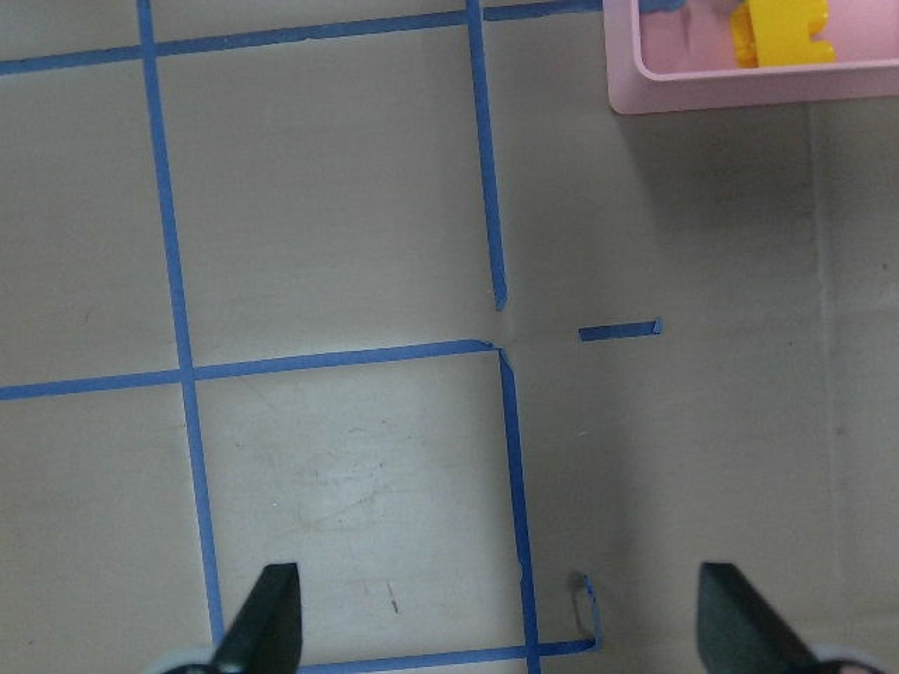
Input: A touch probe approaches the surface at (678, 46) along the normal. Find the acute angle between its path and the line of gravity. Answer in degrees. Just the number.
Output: 1
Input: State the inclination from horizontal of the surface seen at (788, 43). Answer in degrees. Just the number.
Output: 6
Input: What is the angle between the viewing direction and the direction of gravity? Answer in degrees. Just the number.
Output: 3
